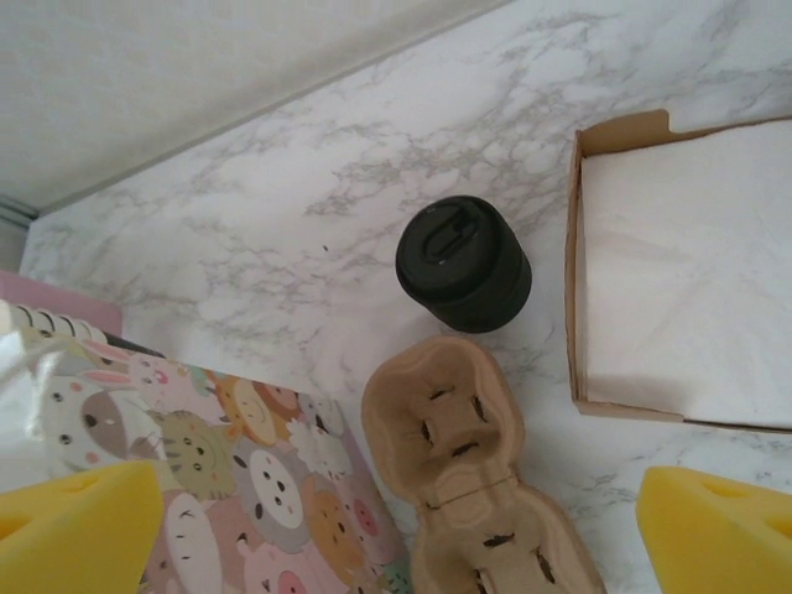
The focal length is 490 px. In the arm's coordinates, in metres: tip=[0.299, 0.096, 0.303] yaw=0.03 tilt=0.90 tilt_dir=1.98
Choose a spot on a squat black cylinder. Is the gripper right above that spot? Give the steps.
Squat black cylinder: pixel (463, 265)
Going straight down, the gripper lands at: (577, 495)
Error right in the image ≈ -0.046 m
Error up in the image ≈ 0.146 m
Image right, in the arm's axes = (cos(yaw), sin(yaw)) = (cos(0.03), sin(0.03)) = (1.000, 0.030)
Image up, in the arm's axes = (-sin(yaw), cos(yaw)) = (-0.030, 1.000)
Move = error right × image right + error up × image up = -0.046 × (1.000, 0.030) + 0.146 × (-0.030, 1.000) = (-0.050, 0.145) m
New position = tip + move = (0.299, 0.096) + (-0.050, 0.145) = (0.249, 0.241) m
Distance to move = √((-0.050)² + 0.145²) = 0.153 m
Lined up (within 0.02 m)? 0.153 ≥ 0.02, so no
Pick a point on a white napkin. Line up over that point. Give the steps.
White napkin: pixel (688, 219)
Going straight down, the gripper lands at: (577, 495)
Error right in the image ≈ 0.101 m
Error up in the image ≈ 0.178 m
Image right, in the arm's axes = (cos(yaw), sin(yaw)) = (cos(0.03), sin(0.03)) = (1.000, 0.030)
Image up, in the arm's axes = (-sin(yaw), cos(yaw)) = (-0.030, 1.000)
Move = error right × image right + error up × image up = 0.101 × (1.000, 0.030) + 0.178 × (-0.030, 1.000) = (0.096, 0.181) m
New position = tip + move = (0.299, 0.096) + (0.096, 0.181) = (0.395, 0.277) m
Distance to move = √(0.096² + 0.181²) = 0.205 m
Lined up already (within 0.02 m)? 0.205 ≥ 0.02, so no
